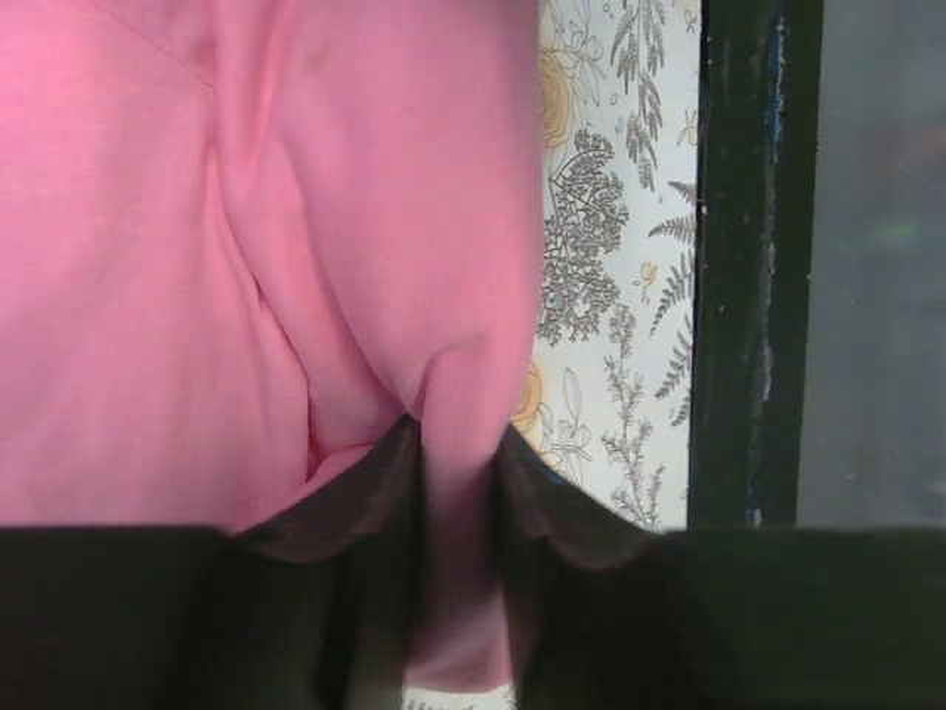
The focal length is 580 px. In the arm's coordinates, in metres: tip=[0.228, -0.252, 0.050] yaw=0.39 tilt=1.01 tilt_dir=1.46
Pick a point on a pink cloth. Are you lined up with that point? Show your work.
Pink cloth: at (271, 203)
Spot straight below the gripper: (403, 418)
Offset right in the image ≈ -0.043 m
Offset up in the image ≈ 0.054 m
Image right, in the arm's axes = (cos(yaw), sin(yaw)) = (cos(0.39), sin(0.39)) = (0.925, 0.380)
Image up, in the arm's axes = (-sin(yaw), cos(yaw)) = (-0.380, 0.925)
Move = offset right * image right + offset up * image up = -0.043 * (0.925, 0.380) + 0.054 * (-0.380, 0.925) = (-0.060, 0.034) m
New position = tip + move = (0.228, -0.252) + (-0.060, 0.034) = (0.168, -0.218) m
Length of the move = sqrt((-0.060)^2 + 0.034^2) = 0.069 m
Lined up (within 0.02 m)? 0.069 >= 0.02, so no
